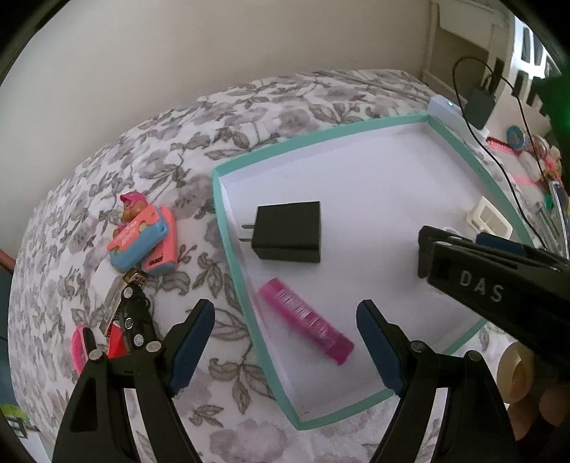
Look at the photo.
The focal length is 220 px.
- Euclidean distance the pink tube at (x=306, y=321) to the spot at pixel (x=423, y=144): 10 in.
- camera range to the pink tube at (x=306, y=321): 6 in.
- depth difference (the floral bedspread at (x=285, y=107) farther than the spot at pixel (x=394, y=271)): 5 in.
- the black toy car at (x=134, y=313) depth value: 6 in.
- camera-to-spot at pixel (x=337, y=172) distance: 8 in.
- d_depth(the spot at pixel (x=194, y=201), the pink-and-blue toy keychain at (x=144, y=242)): 2 in.
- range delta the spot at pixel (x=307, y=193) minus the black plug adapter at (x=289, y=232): 2 in.
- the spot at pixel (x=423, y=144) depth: 9 in.
